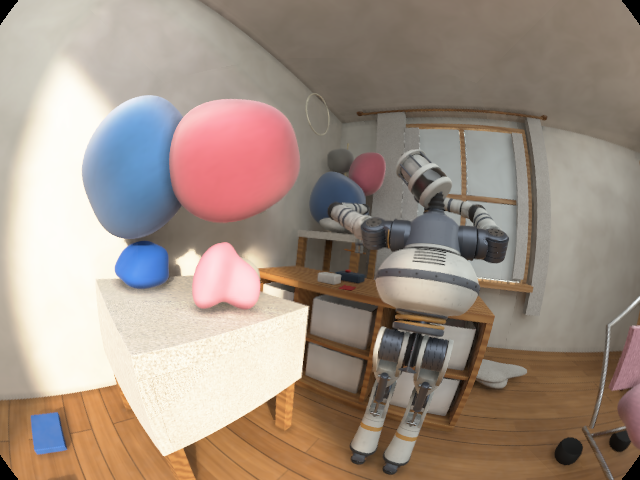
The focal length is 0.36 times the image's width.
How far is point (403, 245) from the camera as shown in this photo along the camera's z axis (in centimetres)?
74.9

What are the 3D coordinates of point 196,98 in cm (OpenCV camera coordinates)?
(-79.4, -91.0, 115.4)

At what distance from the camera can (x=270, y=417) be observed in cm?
97.5

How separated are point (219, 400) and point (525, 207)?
8.991ft

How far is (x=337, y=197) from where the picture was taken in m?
1.951

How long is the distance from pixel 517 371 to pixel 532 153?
2122 mm

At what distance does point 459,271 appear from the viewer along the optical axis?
0.527 meters

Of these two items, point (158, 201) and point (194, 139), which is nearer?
point (194, 139)

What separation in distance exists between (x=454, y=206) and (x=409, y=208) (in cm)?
139.6

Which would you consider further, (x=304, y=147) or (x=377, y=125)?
(x=377, y=125)

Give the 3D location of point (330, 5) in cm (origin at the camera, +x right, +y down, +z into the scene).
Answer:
(7.3, -162.5, 102.1)

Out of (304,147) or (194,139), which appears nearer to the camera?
(194,139)

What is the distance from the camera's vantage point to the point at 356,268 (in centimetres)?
183.7

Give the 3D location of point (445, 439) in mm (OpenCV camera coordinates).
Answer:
(665, 1057, 777)

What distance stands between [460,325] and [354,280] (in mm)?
797

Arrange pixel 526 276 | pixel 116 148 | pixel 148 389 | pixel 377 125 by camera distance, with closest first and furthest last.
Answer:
pixel 148 389 → pixel 116 148 → pixel 526 276 → pixel 377 125

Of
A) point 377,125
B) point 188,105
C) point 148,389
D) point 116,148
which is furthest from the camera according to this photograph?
point 377,125

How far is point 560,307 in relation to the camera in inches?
58.25

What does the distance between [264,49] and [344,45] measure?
702 millimetres

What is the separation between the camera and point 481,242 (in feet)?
2.011

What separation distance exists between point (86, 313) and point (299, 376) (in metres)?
1.147

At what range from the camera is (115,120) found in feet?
1.484

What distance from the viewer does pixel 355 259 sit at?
1826 millimetres
